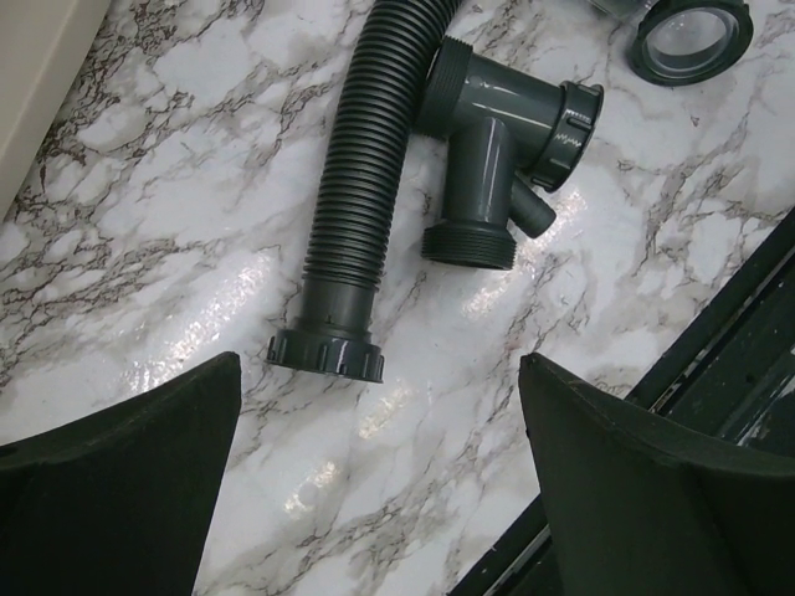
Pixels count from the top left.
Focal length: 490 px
how far ahead of the gripper tips is the dark grey pipe fitting near (506, 121) along its axis
In centimetres, please. Just the number. 17.8
I'm aiming for the dark grey pipe fitting near (506, 121): left or right from here? right
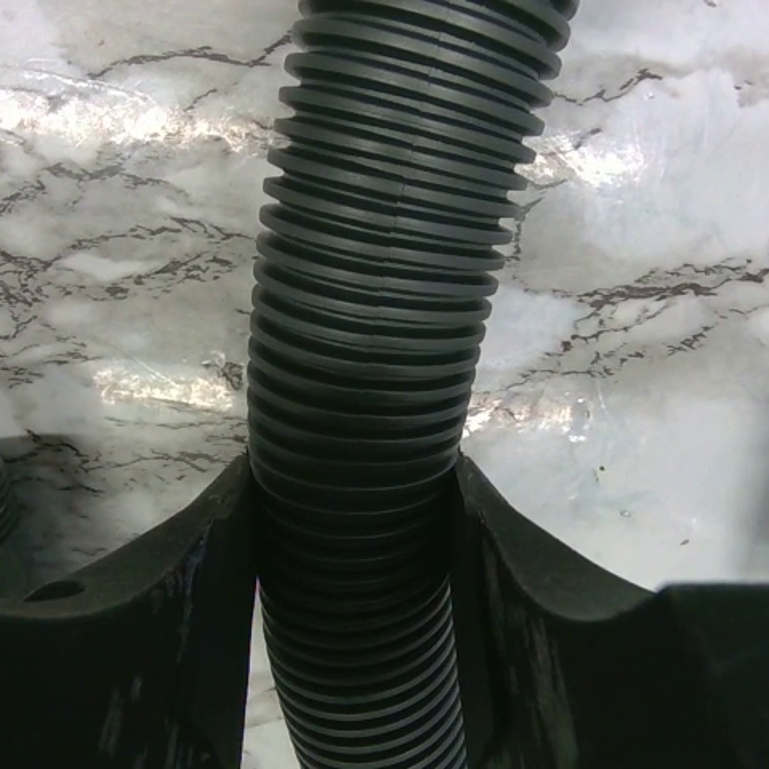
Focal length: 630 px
how far ahead of the gripper tips is the hose near (417, 95) along its axis
In centimetres, please. Just the number. 1.5
I'm aiming for the hose near (417, 95): left or right from here? right
